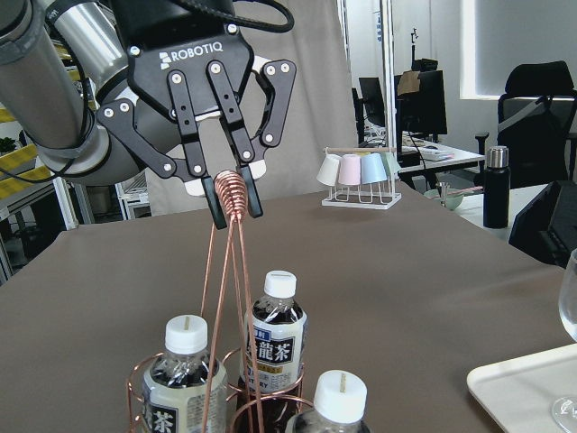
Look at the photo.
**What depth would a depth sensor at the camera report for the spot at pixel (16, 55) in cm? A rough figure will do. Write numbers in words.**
forty-two centimetres

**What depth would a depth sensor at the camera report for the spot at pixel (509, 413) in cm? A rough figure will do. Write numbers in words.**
forty-nine centimetres

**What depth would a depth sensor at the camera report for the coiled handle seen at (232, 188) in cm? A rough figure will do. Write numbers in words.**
twenty-eight centimetres

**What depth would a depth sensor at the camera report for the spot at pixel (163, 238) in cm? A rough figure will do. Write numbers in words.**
one hundred twenty-four centimetres

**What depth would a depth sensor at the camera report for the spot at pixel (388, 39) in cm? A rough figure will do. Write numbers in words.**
one hundred forty-one centimetres

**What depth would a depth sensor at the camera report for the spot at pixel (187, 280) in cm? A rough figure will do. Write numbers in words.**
ninety-four centimetres

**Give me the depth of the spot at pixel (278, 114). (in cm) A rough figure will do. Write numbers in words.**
twenty-nine centimetres

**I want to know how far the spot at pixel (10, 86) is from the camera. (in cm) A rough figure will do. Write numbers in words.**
forty-five centimetres

